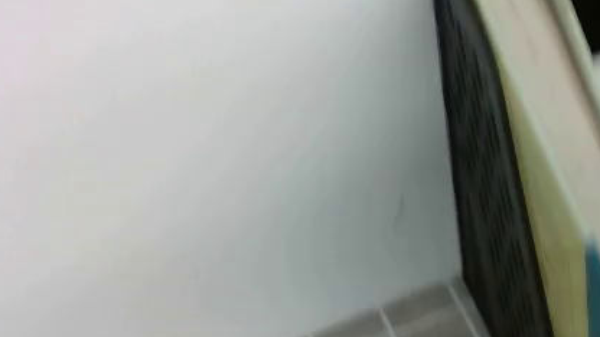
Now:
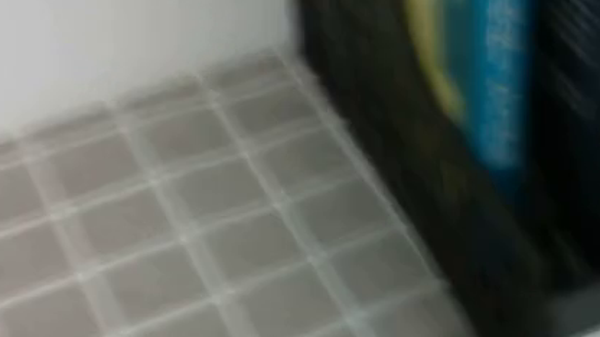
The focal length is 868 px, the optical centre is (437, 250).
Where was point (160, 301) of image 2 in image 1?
out of view
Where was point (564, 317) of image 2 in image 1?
out of view
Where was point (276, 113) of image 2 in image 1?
out of view
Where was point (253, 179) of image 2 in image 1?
out of view
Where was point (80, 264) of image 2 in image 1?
out of view
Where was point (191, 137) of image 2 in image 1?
out of view
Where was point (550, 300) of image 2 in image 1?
out of view
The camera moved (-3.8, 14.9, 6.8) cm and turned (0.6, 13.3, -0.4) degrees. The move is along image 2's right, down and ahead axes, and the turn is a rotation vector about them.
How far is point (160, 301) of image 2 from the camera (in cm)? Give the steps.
In image 1: out of view, so can't triangulate
Depth ≈ 41.2 cm
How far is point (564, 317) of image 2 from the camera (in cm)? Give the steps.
In image 1: out of view, so can't triangulate
Depth ≈ 37.2 cm
